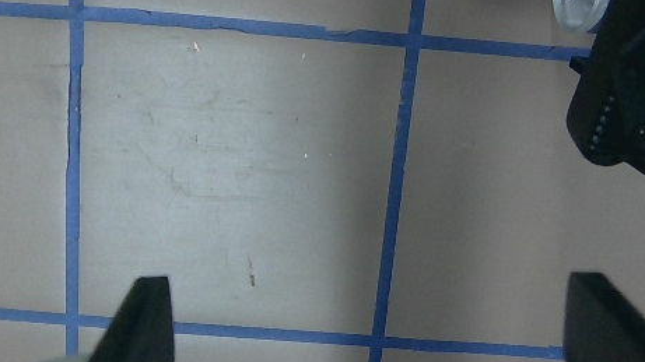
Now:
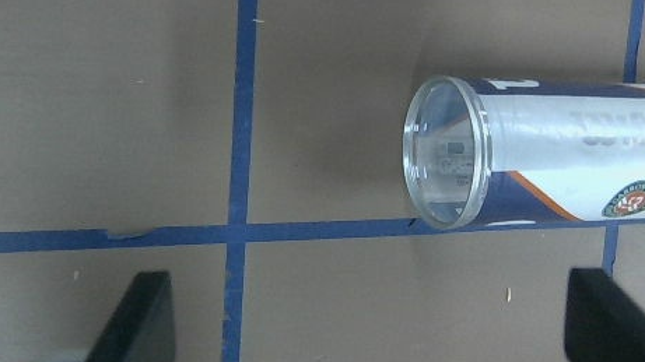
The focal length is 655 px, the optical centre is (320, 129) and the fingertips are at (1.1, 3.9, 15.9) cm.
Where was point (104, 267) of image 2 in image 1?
[321, 53]
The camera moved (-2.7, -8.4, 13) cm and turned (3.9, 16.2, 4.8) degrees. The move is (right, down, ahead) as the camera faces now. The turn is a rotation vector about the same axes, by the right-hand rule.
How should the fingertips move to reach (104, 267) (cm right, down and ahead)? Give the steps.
Match in image 1: (321, 53)
Lens distortion: small
Corrected for the turn = (321, 53) rotated by (-3.9, -16.2, -4.8) degrees = (127, 104)
Shift in y = 104 - 267 = -163 px
Pixels from centre = 104 - 129 = -25 px
Depth = (focal length * move down - pixels from centre * move ahead) / shift = (655 * (-8.4) - (-25) * 13) / (-163) = (-5502 - (-325)) / (-163) = -5177 / (-163) = 31.8 cm
Right of the camera = (x - centre x) * depth / focal length = (104 - 320) * 31.8 / 655 = -10.5 cm
Down from the camera = (y - centre y) * depth / focal length = (267 - 129) * 31.8 / 655 = 6.7 cm
Offset = (right, down, depth) - fingertips = (-10.5, 6.7, 31.8) - (1.1, 3.9, 15.9) = (-11.6, 2.8, 15.9) cm
Would closing now pinch that exact spot? no
